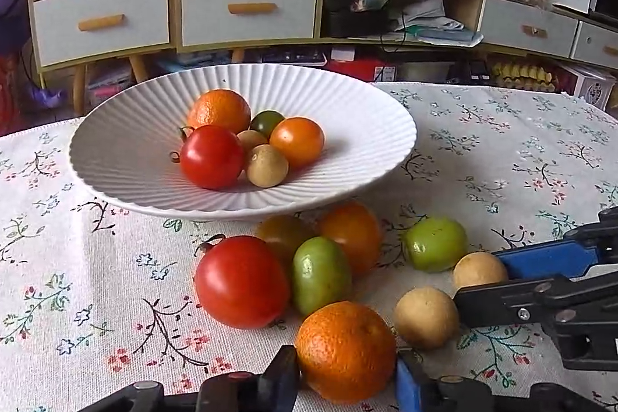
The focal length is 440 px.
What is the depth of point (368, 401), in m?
0.156
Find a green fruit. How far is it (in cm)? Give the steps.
Pixel: (321, 266)
Edges: (292, 284), (347, 260)
Size in the image = √((347 - 292)² + (284 - 260)²) = 60 px
True size ≈ 2.4 cm
Depth = focal length × true size / size in the image = 440 × 2.4 / 60 = 17.6 cm
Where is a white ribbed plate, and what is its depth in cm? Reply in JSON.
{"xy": [123, 144], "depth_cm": 23.2}
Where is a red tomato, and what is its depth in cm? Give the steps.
Pixel: (240, 278)
Edges: (214, 245), (268, 325)
Size in the image = √((268 - 214)² + (325 - 245)²) = 97 px
True size ≈ 3.8 cm
Depth = focal length × true size / size in the image = 440 × 3.8 / 97 = 17.2 cm
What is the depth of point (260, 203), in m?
0.189
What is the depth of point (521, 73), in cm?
136.8
